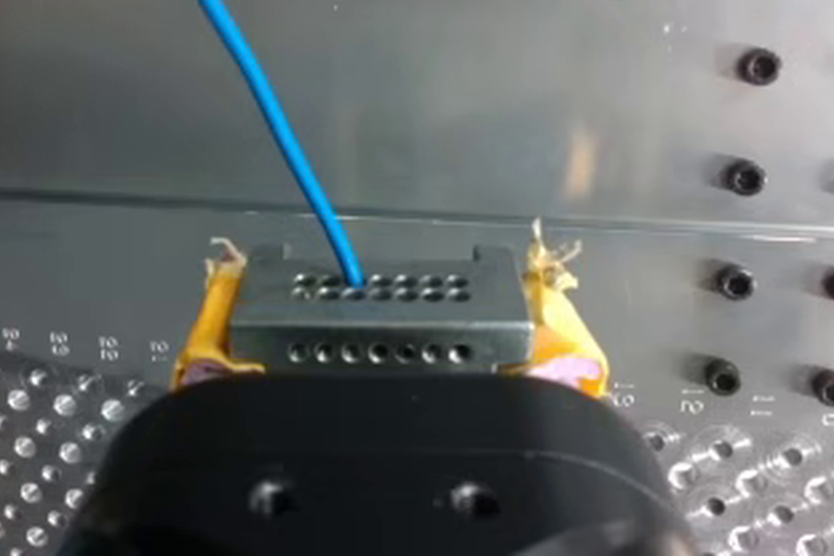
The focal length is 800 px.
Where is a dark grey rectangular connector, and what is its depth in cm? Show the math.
Position in the image: (437, 316)
Edges: (236, 312), (524, 308)
Size in pixels = √((524 − 236)² + (312 − 308)²) = 288 px
Actual size ≈ 4.4 cm
Distance = focal length × actual size / size in pixels = 800 × 4.4 / 288 = 12.2 cm
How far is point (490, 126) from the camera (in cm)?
23.8
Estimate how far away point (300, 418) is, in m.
0.083
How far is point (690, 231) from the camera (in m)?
0.233
